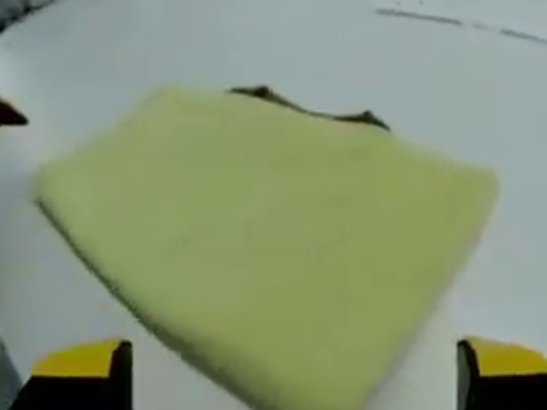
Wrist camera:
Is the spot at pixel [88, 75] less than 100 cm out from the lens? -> Yes
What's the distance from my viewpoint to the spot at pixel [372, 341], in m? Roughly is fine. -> 0.19 m
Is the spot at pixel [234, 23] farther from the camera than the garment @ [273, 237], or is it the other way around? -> The spot at pixel [234, 23]
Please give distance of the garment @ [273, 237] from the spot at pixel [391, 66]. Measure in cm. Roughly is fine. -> 23 cm
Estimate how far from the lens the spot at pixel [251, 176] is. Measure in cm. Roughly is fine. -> 30 cm
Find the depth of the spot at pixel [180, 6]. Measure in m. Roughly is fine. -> 0.72 m
